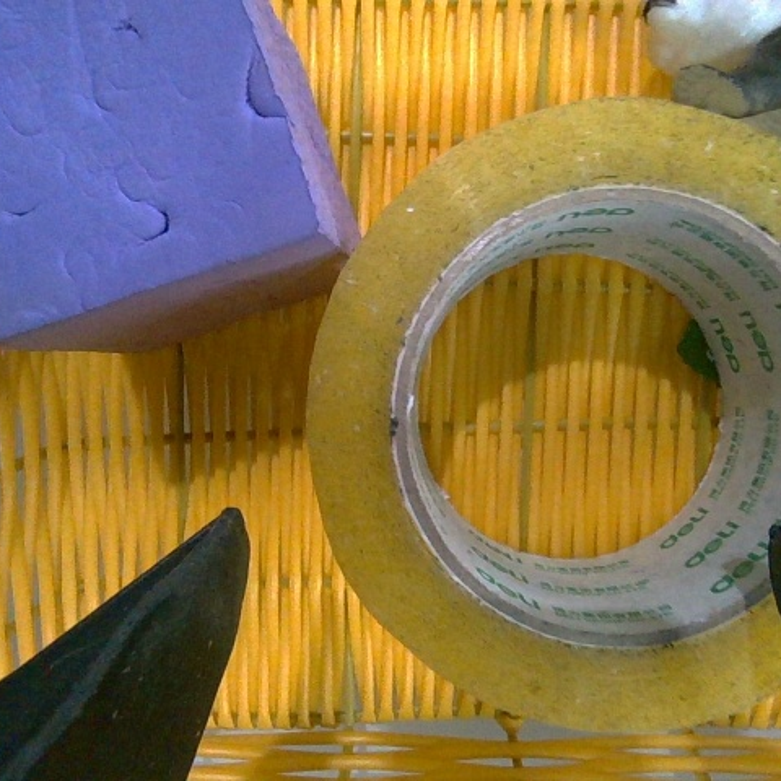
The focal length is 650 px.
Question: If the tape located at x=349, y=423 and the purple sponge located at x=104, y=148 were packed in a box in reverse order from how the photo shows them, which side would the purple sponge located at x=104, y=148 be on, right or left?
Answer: Right

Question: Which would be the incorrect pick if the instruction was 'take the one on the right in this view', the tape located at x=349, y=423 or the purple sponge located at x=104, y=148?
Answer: The purple sponge

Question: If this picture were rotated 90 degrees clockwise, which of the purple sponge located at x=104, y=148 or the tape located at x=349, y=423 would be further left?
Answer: The tape

